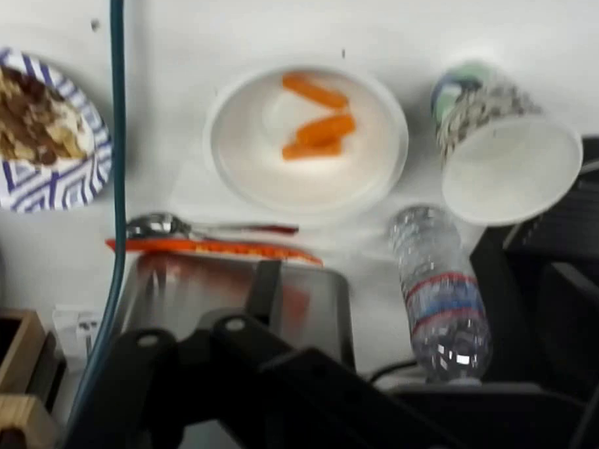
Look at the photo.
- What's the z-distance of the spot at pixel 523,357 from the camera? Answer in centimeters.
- 41 cm
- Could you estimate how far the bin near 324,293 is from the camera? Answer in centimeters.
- 50 cm
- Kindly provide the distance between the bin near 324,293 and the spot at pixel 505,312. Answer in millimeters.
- 177 mm
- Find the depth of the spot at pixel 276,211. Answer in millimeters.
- 422 mm
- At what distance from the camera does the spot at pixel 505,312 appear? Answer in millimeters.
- 439 mm
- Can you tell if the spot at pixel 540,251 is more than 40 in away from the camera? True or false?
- false
